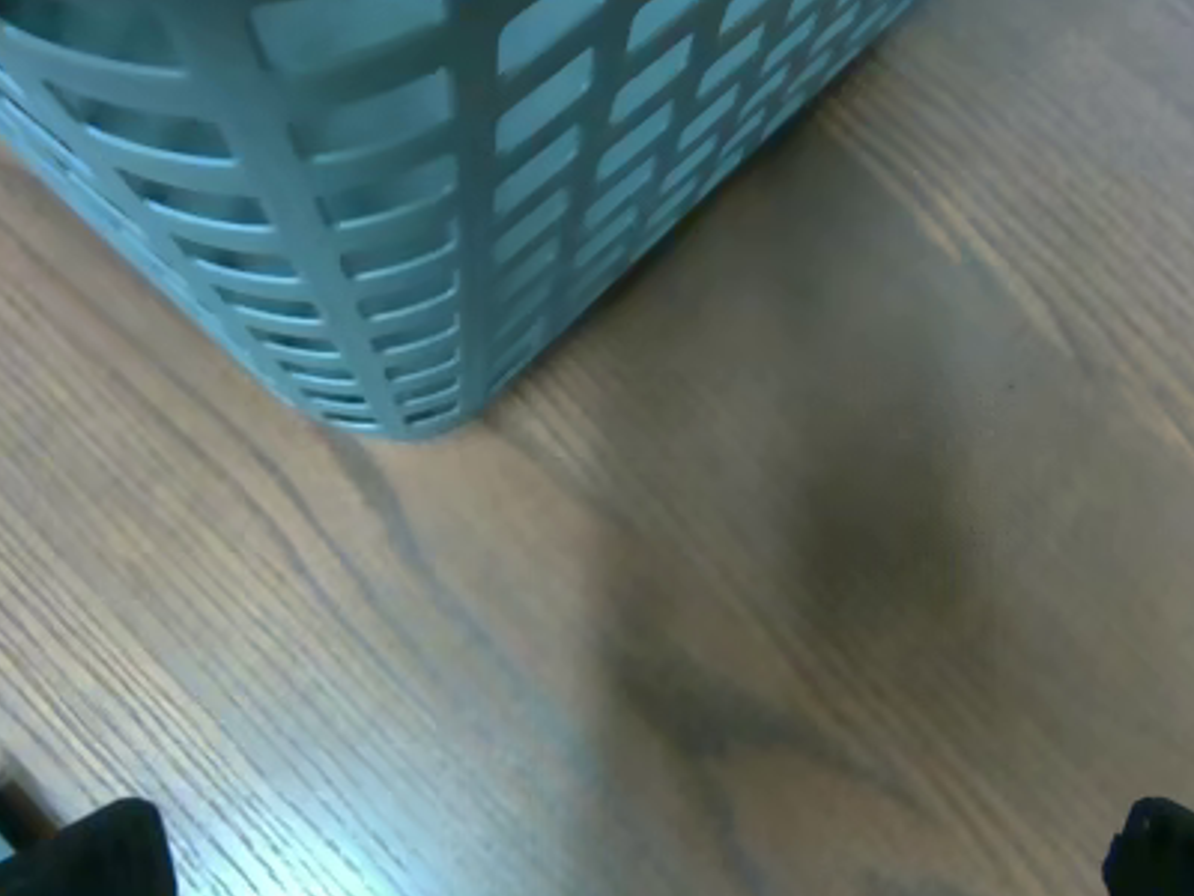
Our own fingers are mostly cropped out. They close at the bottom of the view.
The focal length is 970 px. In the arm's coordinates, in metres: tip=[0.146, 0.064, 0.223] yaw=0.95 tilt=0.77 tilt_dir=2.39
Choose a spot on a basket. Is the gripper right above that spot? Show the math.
Basket: pixel (377, 159)
Going straight down, the gripper lands at: (533, 836)
Gap right in the picture ≈ -0.040 m
Gap up in the picture ≈ 0.113 m
Picture right, in the arm's axes = (cos(yaw), sin(yaw)) = (cos(0.95), sin(0.95)) = (0.582, 0.813)
Picture up, in the arm's axes = (-sin(yaw), cos(yaw)) = (-0.813, 0.582)
Move = gap right · picture right + gap up · picture up = -0.040 · (0.582, 0.813) + 0.113 · (-0.813, 0.582) = (-0.115, 0.033) m
Target = tip + move = (0.146, 0.064) + (-0.115, 0.033) = (0.031, 0.097) m
Length of the move = √((-0.115)² + 0.033²) = 0.120 m
Lined up (within 0.02 m)? 0.120 ≥ 0.02, so no
